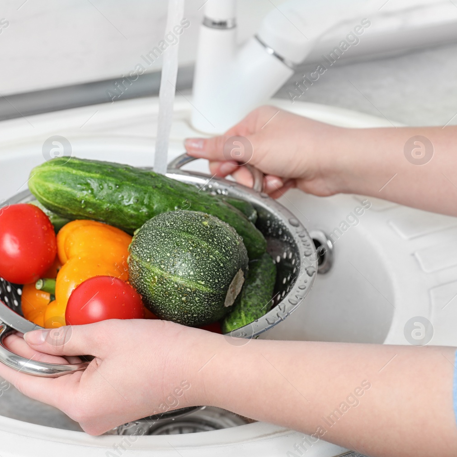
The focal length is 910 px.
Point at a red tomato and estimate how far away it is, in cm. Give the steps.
Location: (20, 243)
Endpoints: (15, 204), (25, 283)
Size in pixels = √((25 − 15)² + (283 − 204)²) = 80 px
Actual size ≈ 5.7 cm
Distance from the camera = focal length × actual size / size in pixels = 910 × 5.7 / 80 = 64.8 cm
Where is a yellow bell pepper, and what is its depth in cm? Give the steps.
Location: (86, 261)
Endpoints: (34, 322), (111, 226)
Size in pixels = √((111 − 34)² + (322 − 226)²) = 123 px
Actual size ≈ 9.0 cm
Distance from the camera = focal length × actual size / size in pixels = 910 × 9.0 / 123 = 66.6 cm
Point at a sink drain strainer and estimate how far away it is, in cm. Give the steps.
Location: (182, 422)
Endpoints: (106, 432), (252, 421)
Size in pixels = √((252 − 106)² + (432 − 421)²) = 146 px
Actual size ≈ 11.9 cm
Distance from the camera = focal length × actual size / size in pixels = 910 × 11.9 / 146 = 74.2 cm
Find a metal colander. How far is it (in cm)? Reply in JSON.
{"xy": [269, 223], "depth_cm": 71.8}
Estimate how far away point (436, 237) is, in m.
0.734
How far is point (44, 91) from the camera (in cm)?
88.1
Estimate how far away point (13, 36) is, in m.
0.827
